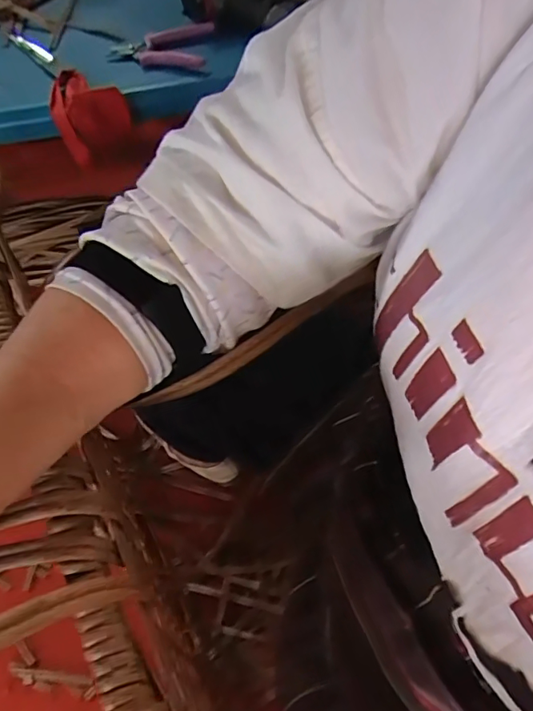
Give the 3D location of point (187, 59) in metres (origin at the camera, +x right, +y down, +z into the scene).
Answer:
(-0.095, -0.357, 0.610)

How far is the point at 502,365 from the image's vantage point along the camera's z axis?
19.0 centimetres

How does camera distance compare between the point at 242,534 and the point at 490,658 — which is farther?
the point at 242,534

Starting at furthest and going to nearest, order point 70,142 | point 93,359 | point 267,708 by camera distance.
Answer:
point 267,708
point 70,142
point 93,359

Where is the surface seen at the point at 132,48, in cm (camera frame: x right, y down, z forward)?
(-16.4, -37.4, 61.6)

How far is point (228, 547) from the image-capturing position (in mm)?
813

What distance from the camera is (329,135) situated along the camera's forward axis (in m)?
0.231

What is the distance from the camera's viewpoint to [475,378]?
0.201m

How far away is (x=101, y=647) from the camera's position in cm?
22.0

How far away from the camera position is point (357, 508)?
1.170 feet

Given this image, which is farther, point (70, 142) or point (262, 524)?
point (262, 524)

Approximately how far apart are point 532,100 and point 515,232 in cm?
4.7

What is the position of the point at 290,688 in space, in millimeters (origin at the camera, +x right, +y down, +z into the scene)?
(20, 282, 427)

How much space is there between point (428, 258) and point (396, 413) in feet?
0.260

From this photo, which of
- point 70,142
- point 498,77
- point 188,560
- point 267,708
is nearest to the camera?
point 498,77

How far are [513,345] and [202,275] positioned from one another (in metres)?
0.152

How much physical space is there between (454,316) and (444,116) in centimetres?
8.3

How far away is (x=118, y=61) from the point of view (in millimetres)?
617

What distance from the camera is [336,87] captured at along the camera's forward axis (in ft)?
0.734

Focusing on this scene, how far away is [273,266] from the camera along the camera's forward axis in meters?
0.281

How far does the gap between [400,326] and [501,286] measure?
61mm

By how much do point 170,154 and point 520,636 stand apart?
10.97 inches

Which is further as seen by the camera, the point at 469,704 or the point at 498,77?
the point at 469,704
